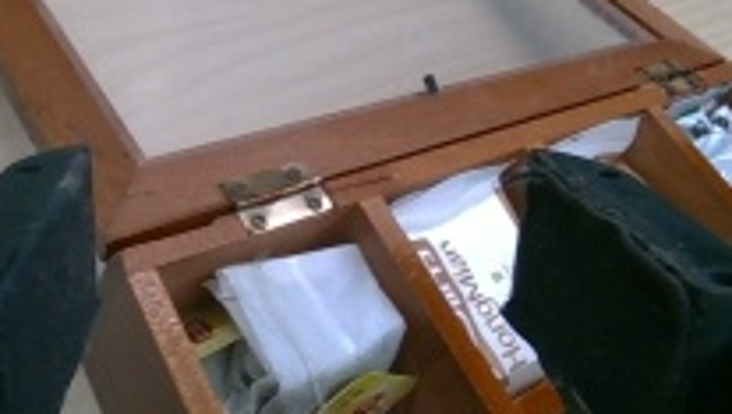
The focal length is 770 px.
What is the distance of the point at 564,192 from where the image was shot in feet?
0.312

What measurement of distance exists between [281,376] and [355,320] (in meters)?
0.026

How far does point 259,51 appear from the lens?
0.901 ft

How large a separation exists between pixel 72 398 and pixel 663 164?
197 mm

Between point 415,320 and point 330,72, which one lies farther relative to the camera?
point 330,72

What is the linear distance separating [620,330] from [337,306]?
0.097 metres

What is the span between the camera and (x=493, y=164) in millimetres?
221

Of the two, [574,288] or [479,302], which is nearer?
[574,288]

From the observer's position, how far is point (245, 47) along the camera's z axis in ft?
0.894

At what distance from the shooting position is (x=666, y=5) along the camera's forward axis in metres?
0.437

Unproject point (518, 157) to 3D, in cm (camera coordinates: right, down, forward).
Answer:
(4.2, -1.4, 22.9)

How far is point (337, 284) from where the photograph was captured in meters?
0.180

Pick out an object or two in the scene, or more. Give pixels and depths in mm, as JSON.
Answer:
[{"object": "brass hinge", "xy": [281, 196], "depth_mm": 179}, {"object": "white sachet", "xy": [475, 263], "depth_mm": 216}]

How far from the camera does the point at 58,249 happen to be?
3.18 inches

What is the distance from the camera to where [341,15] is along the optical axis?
307 mm

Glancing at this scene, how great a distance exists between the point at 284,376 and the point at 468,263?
0.248 feet

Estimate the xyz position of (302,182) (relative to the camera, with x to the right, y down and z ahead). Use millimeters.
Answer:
(-16, -6, 185)
